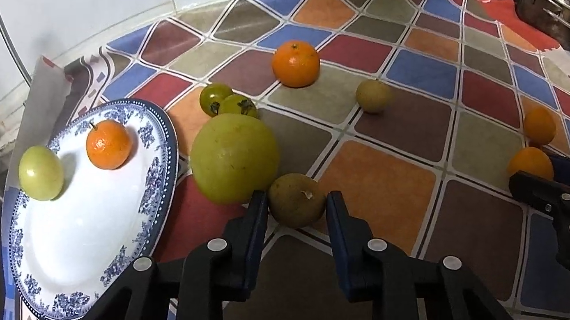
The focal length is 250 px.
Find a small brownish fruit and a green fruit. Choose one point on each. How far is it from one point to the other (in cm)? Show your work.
Small brownish fruit: pixel (295, 196), depth ≈ 11.2 cm
Green fruit: pixel (234, 154), depth ≈ 11.9 cm
Difference across the image ≈ 3.5 cm
Depth difference = 11.9 - 11.2 = 0.7 cm
Distance = √(difference across the image² + depth difference²) = √(3.5² + 0.7²) = 3.6 cm
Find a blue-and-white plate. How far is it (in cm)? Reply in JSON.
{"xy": [129, 209], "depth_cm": 13.7}
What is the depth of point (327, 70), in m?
0.233
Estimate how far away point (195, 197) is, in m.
0.149
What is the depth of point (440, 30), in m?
0.293
